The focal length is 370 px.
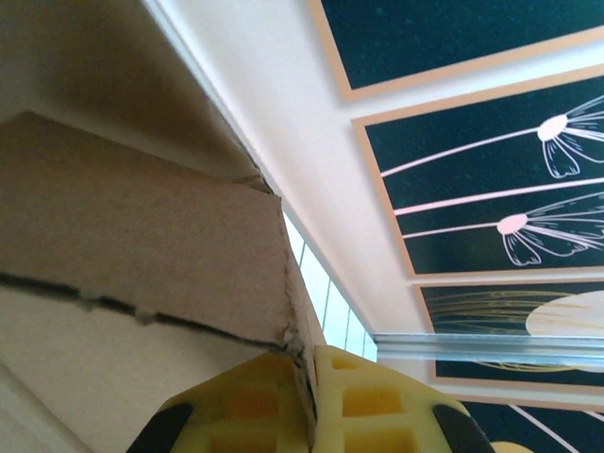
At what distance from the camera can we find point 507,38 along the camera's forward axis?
282 mm

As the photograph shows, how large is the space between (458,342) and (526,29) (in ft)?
2.084

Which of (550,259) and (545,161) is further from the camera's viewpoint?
(550,259)

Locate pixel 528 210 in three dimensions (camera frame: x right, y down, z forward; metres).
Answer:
(0.266, -0.021, 0.432)

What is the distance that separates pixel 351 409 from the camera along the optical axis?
0.236 feet

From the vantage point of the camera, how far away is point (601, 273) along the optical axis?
1.665ft

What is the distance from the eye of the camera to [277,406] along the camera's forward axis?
6.9cm

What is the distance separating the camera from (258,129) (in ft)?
1.272

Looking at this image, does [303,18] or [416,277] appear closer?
[303,18]

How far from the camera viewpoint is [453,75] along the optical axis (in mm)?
314

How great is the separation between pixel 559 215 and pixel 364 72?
11.55 inches

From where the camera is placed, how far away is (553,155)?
362mm

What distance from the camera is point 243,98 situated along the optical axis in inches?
14.12

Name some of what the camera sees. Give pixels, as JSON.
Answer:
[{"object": "box", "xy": [142, 245]}]

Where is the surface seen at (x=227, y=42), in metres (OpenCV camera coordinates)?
(-0.062, -0.159, 0.317)

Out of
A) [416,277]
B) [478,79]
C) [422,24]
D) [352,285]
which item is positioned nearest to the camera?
[422,24]

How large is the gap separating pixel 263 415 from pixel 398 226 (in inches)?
17.71

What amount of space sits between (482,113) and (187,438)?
36.4cm
